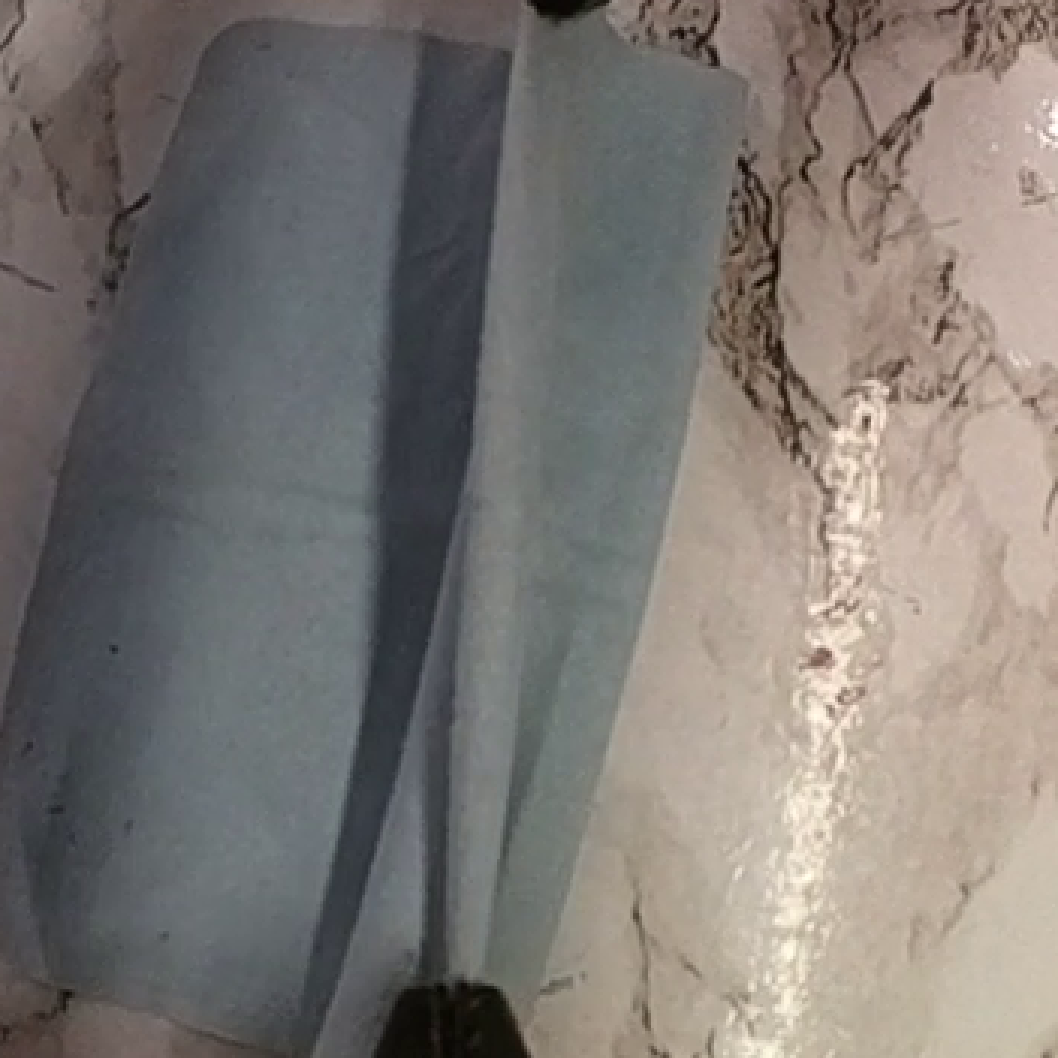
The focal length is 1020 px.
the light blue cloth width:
3 in
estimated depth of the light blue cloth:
5 in
